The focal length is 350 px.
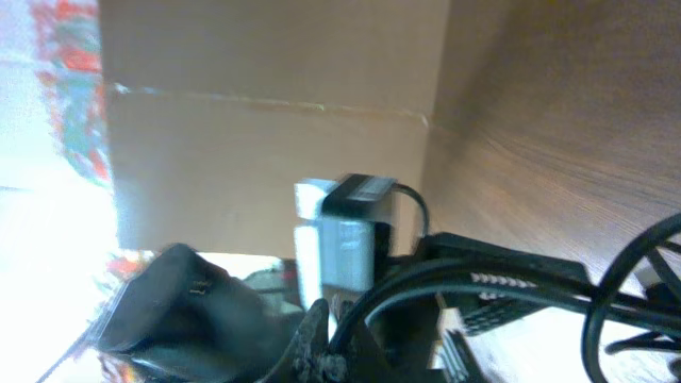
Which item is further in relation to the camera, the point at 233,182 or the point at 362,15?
the point at 233,182

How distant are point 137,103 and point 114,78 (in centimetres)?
7.4

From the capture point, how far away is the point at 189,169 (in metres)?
0.851

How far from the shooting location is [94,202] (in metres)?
2.034

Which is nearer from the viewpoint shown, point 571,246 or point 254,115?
point 571,246

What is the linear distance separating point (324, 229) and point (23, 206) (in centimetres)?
267.6

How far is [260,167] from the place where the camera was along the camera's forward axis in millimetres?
853

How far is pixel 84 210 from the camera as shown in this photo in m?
2.047

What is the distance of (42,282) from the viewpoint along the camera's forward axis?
216.7 cm

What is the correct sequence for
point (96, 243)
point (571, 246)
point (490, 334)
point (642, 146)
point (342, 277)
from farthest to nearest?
point (96, 243)
point (490, 334)
point (571, 246)
point (642, 146)
point (342, 277)

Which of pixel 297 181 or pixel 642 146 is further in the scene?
pixel 297 181

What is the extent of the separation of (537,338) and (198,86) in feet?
2.612

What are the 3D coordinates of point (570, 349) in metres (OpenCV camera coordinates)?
(0.230, 0.156, 0.337)

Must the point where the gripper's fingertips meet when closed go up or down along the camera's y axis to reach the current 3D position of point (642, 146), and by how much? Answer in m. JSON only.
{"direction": "up", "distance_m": 0.071}

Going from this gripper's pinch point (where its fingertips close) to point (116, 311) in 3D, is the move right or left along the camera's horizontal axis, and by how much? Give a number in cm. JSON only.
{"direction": "left", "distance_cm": 11.4}

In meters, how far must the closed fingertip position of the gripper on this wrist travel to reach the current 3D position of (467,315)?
0.141

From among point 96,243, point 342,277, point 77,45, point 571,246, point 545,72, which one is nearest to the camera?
point 342,277

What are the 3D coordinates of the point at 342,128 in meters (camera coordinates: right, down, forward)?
(0.011, -0.150, 0.830)

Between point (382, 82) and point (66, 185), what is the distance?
209.5cm

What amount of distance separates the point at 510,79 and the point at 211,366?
1.620 ft

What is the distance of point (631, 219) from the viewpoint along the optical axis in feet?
0.916

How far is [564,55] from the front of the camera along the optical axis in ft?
1.213

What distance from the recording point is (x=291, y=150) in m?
0.843

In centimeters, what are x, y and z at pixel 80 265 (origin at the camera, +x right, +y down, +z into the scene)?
(-160.8, 46.7, 213.9)

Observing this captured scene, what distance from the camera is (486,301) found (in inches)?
7.79

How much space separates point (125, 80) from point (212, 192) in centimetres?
32.2

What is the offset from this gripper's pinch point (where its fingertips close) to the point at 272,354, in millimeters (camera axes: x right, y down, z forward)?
(-35, 55, 93)
